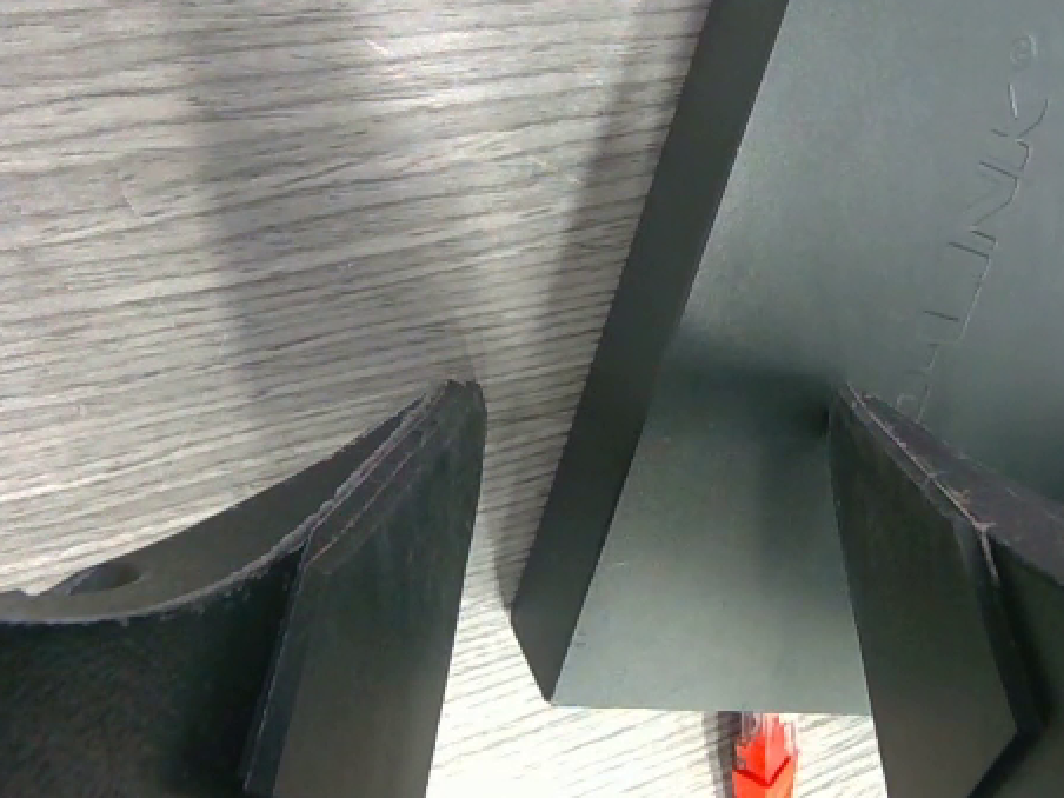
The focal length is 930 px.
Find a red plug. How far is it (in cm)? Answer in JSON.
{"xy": [768, 742], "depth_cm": 18.7}
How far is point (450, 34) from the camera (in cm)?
13.7
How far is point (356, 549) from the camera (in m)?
0.090
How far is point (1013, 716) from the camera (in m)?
0.072
